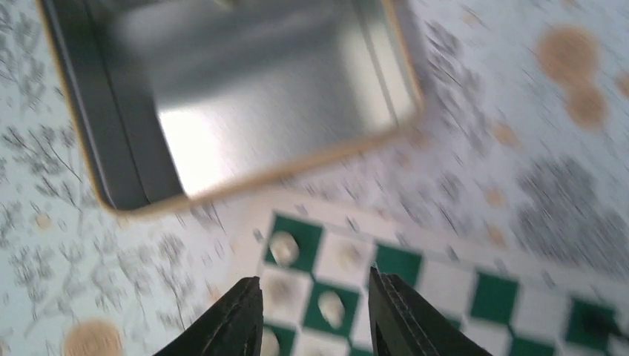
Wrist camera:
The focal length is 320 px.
The white pawn at (285, 248) width? Reply in plain English. Roughly 0.018 meters.
How far is the board at (514, 300) located from the white pawn at (285, 248)? Reply in plain English. Best guess: 0.169 meters.
